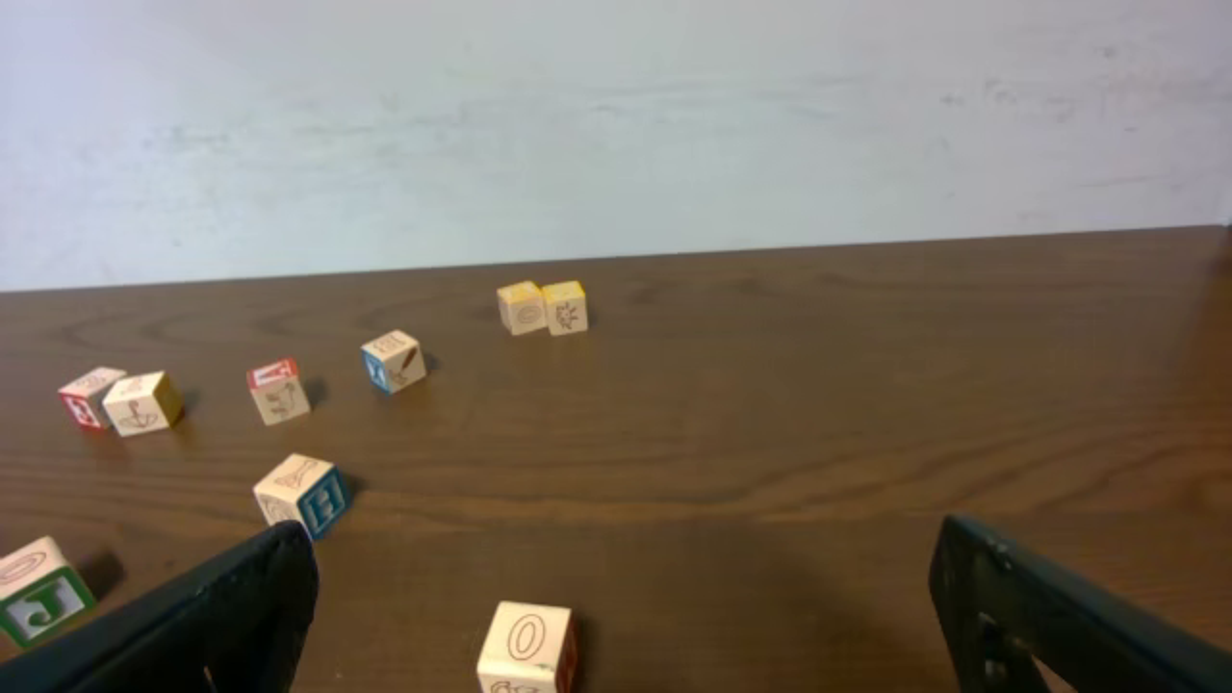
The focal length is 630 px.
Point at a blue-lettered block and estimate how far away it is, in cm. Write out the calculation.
Location: (301, 489)
Edge pixels: (277, 466), (328, 526)
Size in pixels = √((328 - 277)² + (526 - 466)²) = 79 px
Real size ≈ 4.1 cm
Depth = focal length × real size / size in pixels = 630 × 4.1 / 79 = 32.7 cm
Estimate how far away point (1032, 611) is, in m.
0.073
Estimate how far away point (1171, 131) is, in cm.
53.4
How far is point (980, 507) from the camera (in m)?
0.310
